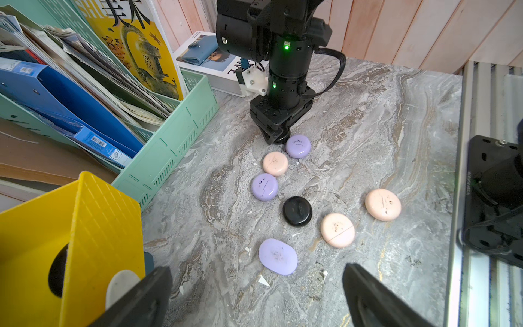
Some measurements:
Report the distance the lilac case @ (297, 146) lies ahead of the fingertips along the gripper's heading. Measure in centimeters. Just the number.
27.6
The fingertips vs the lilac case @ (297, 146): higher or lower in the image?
lower
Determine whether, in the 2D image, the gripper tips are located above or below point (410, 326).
above
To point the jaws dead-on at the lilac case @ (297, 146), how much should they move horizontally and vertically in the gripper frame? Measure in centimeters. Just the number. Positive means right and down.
8.0, 4.1
